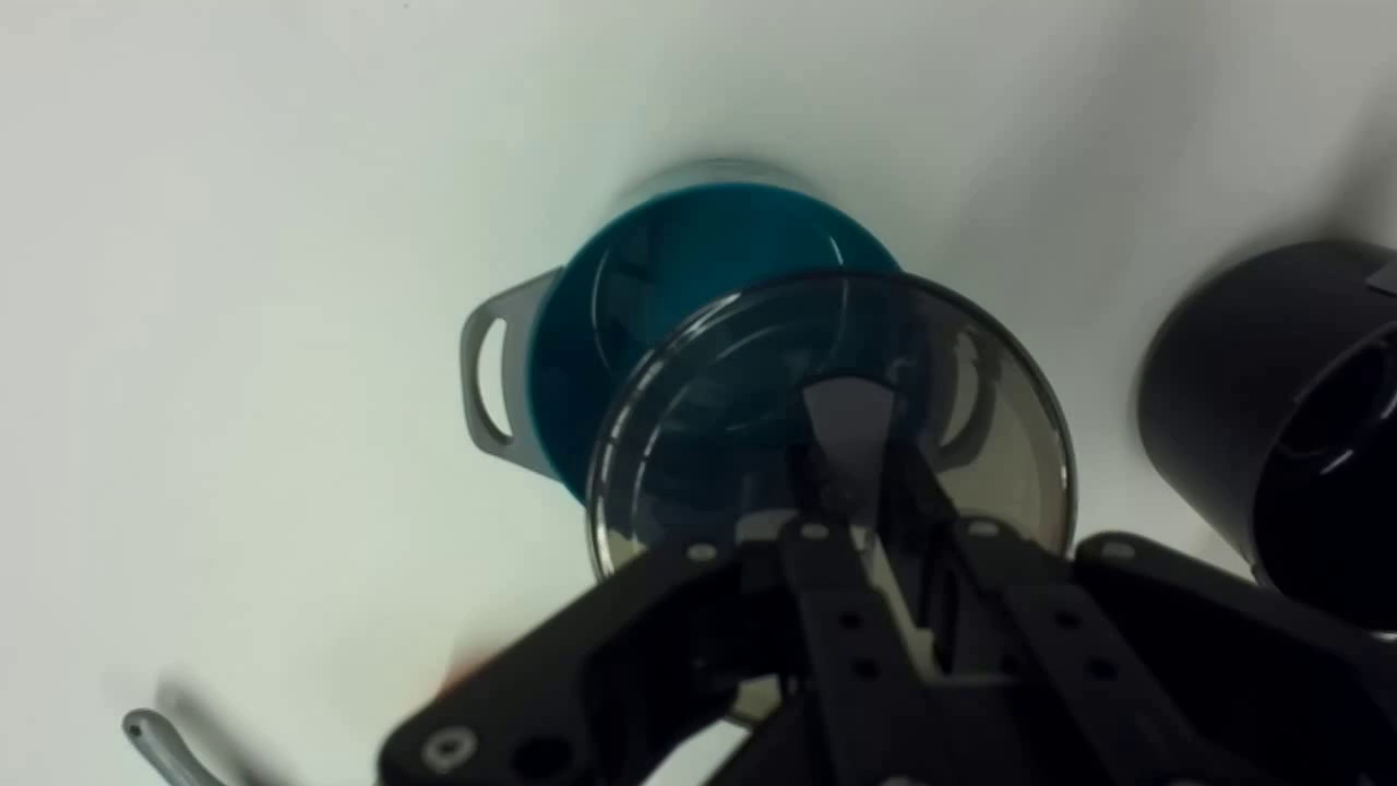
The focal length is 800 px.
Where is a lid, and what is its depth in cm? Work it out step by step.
Location: (832, 367)
Opposite edges: (601, 428), (1057, 406)
Apparent size = √((1057 - 601)² + (428 - 406)²) = 457 px
True size ≈ 10.6 cm
Distance from the camera = focal length · true size / apparent size = 800 · 10.6 / 457 = 18.6 cm
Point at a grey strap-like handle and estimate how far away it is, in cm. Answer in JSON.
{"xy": [511, 309], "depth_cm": 21.5}
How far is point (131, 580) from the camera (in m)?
0.34
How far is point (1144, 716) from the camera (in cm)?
8.0
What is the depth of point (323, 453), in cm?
32.0
